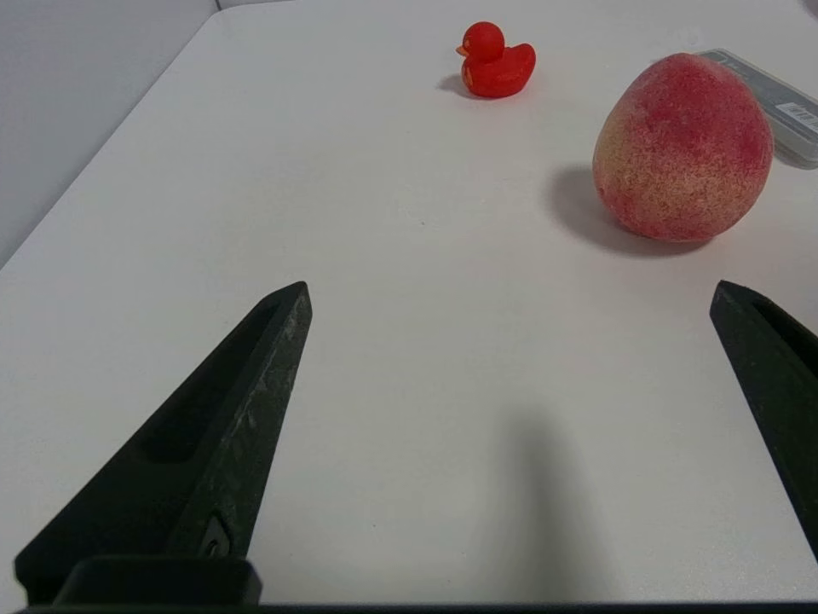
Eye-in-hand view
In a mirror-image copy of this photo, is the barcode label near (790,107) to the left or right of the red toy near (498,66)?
left

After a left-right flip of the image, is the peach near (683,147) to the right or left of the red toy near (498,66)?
left

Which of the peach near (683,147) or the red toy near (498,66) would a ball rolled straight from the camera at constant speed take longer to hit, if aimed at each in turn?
the red toy

